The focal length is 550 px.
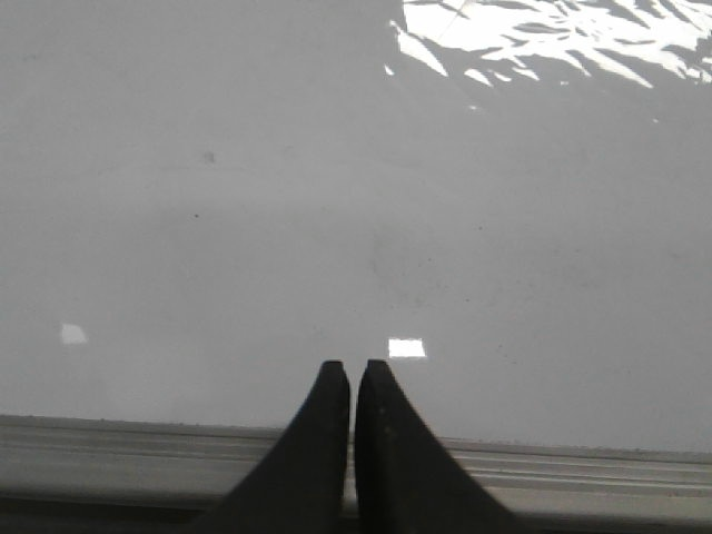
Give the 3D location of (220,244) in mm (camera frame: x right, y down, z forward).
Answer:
(-40, 0, 163)

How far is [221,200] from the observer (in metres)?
0.165

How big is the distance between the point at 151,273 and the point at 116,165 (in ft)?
0.114

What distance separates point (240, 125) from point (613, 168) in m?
0.114

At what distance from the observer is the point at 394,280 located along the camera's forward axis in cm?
16.1

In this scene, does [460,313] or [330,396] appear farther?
[460,313]

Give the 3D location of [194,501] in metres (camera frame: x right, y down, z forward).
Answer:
(-0.040, 0.063, 0.136)

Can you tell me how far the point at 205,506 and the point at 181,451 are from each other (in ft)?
0.052

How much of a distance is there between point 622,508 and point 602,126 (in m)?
0.108

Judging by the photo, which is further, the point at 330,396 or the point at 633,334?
the point at 633,334

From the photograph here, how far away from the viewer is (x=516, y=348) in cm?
15.9

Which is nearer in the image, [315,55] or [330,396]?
[330,396]

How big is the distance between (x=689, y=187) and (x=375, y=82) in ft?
0.327

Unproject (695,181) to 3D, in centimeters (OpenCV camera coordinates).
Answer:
(10.2, -1.9, 16.7)

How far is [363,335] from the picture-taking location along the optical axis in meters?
0.159

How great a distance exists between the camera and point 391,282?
0.161 m

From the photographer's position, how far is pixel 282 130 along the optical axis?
16.8cm

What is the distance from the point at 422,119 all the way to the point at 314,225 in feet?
0.153

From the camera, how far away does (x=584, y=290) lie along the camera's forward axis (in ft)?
0.533

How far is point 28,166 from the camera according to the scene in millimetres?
165

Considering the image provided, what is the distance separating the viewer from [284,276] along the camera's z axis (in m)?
0.161
